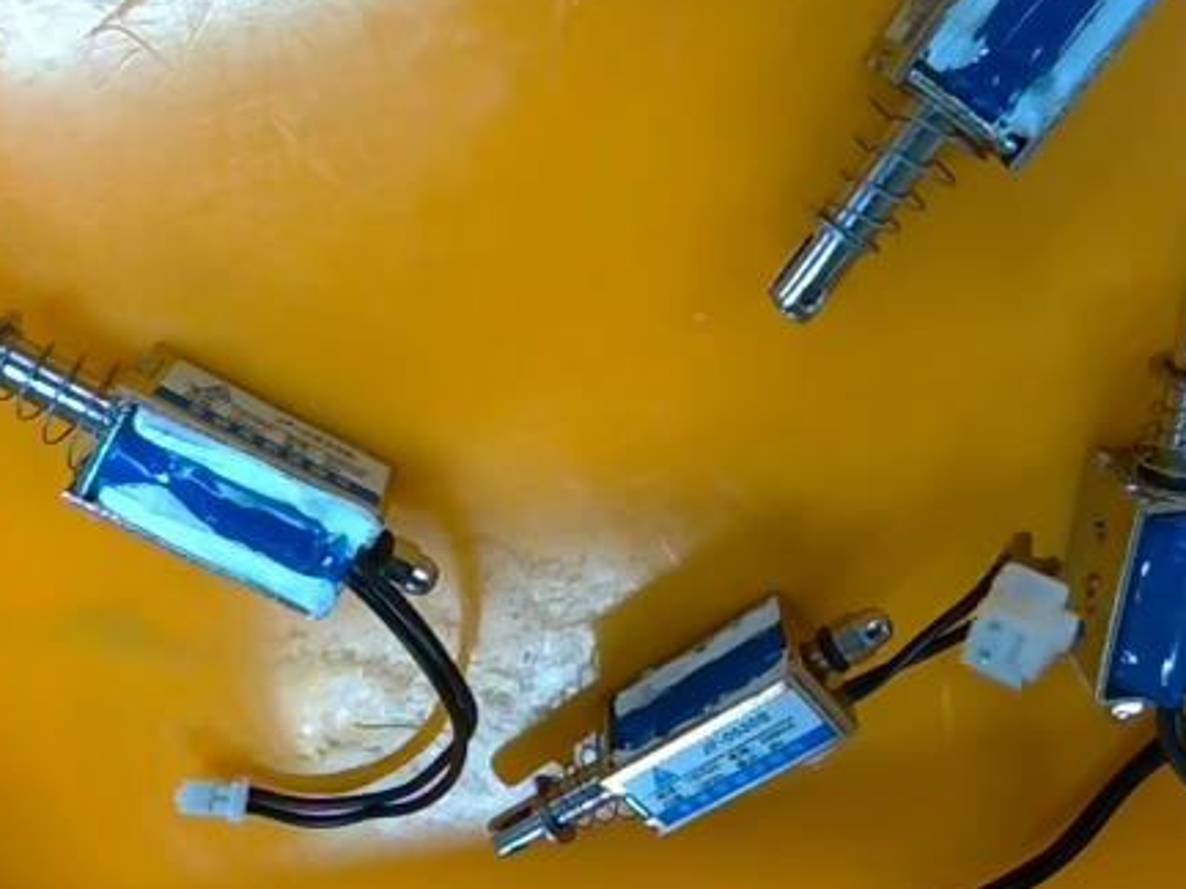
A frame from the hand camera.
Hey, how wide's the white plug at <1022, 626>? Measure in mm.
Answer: 12 mm
